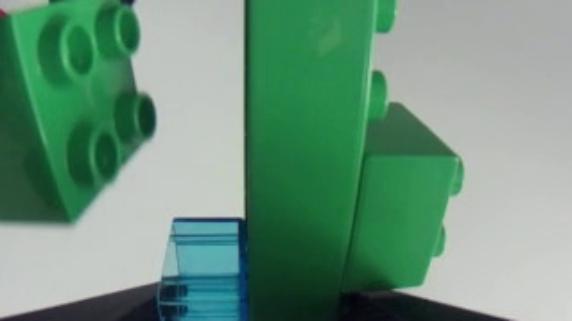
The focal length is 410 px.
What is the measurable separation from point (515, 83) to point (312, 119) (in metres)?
0.61

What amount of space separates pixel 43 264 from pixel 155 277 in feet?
0.27

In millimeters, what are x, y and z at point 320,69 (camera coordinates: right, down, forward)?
(7, -18, 79)

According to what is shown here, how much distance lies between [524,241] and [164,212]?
0.56 m

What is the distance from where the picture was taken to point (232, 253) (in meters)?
0.11

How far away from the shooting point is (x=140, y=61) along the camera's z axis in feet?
0.98

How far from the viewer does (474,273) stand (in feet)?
2.02

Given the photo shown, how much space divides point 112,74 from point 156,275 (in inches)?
8.69

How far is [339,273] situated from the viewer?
4.03 inches

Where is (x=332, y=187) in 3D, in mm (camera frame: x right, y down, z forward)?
(11, 6, 92)

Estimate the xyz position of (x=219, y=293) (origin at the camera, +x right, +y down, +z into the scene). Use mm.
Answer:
(-18, 37, 108)

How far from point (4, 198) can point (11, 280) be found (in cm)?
16.3

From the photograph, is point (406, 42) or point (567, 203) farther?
point (406, 42)

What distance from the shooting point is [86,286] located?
209 mm

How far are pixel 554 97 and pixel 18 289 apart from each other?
2.262 ft

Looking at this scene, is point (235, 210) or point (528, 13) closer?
point (235, 210)

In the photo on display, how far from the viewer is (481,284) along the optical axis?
60.7 cm

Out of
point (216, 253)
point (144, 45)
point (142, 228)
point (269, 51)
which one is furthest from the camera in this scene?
point (144, 45)

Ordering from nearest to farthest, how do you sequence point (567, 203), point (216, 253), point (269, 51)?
point (269, 51)
point (216, 253)
point (567, 203)

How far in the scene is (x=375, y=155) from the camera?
91 millimetres

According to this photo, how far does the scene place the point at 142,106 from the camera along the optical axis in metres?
0.07

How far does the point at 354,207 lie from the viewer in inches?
3.73
